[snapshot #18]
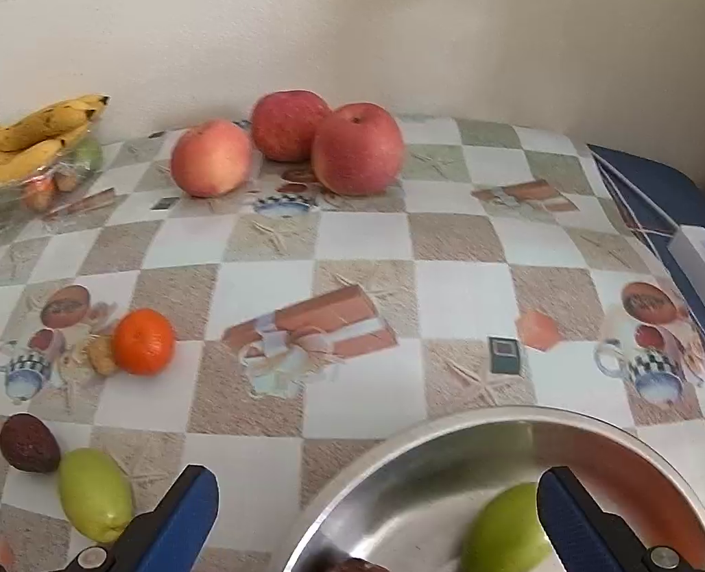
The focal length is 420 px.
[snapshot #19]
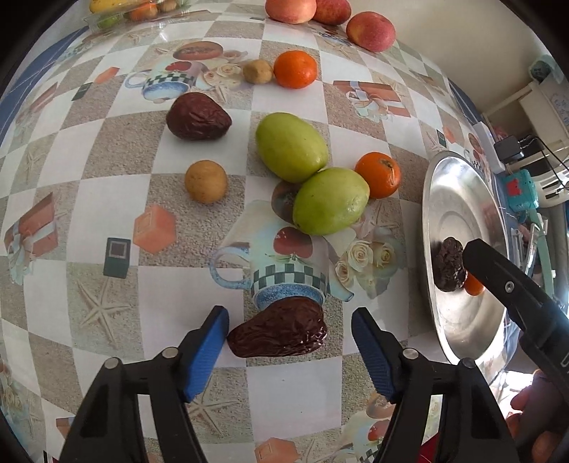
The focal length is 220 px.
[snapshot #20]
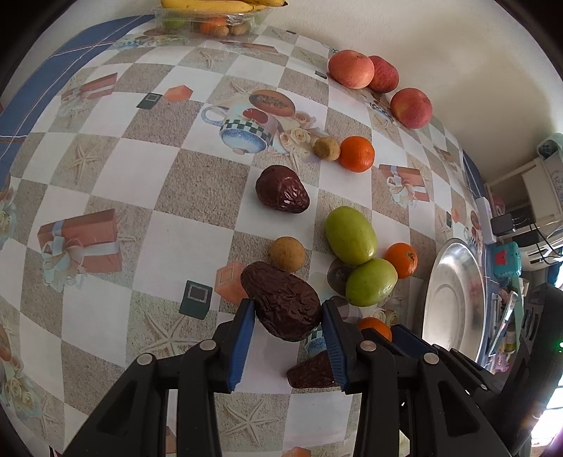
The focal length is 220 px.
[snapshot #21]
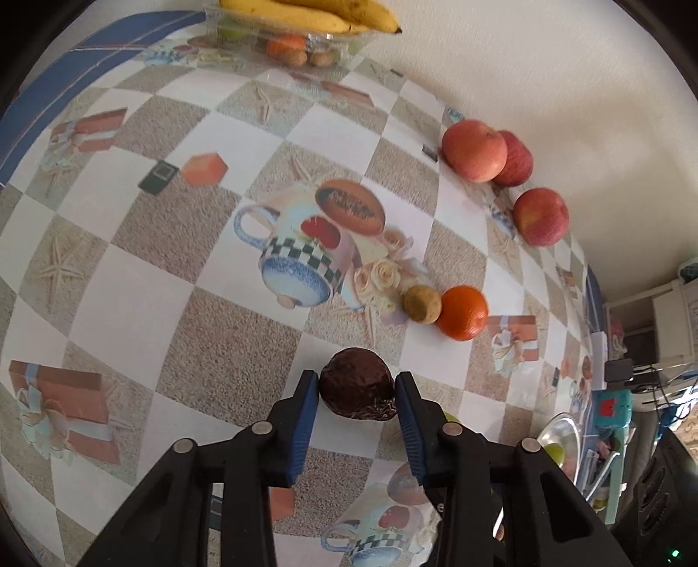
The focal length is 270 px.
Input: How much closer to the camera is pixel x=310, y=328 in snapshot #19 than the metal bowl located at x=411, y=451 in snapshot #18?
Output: 0.069m.
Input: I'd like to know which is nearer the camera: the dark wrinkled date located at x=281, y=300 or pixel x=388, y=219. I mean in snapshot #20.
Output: The dark wrinkled date located at x=281, y=300.
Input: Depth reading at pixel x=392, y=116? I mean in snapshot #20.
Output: 0.285m.
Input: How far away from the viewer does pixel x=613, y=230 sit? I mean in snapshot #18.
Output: 0.327m.
